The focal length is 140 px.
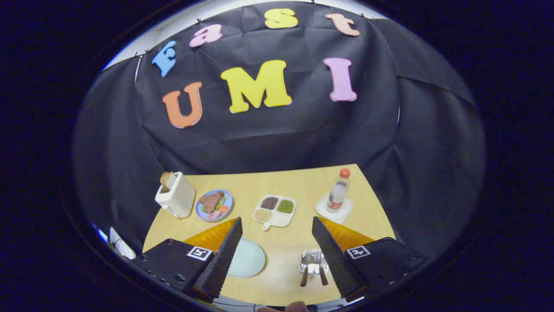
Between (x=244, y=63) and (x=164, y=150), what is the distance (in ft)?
2.80

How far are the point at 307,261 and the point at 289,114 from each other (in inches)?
28.47

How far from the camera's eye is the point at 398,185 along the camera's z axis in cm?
71.8

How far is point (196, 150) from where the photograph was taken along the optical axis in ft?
2.52

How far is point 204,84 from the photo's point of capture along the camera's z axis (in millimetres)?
545

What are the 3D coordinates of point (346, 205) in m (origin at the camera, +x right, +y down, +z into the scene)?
(0.268, 0.221, 0.500)

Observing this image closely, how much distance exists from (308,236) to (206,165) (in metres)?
0.78

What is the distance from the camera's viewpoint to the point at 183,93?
550 millimetres

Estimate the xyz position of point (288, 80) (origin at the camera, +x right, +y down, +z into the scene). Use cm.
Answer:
(3.6, -43.2, 57.4)

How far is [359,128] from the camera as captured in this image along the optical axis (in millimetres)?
724

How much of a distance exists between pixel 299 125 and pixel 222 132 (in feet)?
1.38

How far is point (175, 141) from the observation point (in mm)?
719

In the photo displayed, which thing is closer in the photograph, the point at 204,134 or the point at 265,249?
the point at 265,249

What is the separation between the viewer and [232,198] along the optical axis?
2.069ft

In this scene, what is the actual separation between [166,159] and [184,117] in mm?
447

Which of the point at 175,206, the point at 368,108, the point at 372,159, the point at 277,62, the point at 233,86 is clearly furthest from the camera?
the point at 372,159

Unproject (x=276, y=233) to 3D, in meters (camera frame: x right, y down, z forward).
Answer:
(-0.015, 0.316, 0.440)

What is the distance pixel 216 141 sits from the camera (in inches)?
29.31

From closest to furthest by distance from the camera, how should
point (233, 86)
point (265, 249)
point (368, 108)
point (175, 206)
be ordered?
1. point (265, 249)
2. point (175, 206)
3. point (233, 86)
4. point (368, 108)

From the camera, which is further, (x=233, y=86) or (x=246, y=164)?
(x=246, y=164)

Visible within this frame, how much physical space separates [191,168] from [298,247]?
885 mm

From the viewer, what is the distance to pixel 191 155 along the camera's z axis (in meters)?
0.79

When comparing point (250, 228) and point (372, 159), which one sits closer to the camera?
point (250, 228)
